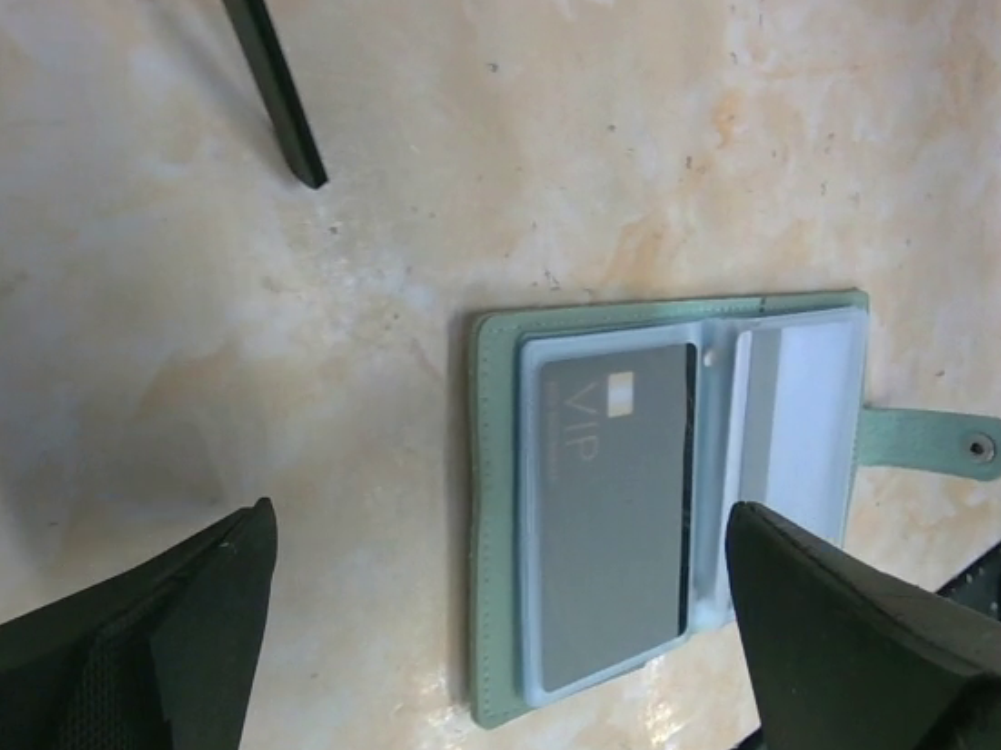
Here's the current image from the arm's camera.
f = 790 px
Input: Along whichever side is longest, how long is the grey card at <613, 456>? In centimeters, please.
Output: Roughly 8.5cm.
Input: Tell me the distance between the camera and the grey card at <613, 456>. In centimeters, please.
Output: Somewhere near 20.0cm.
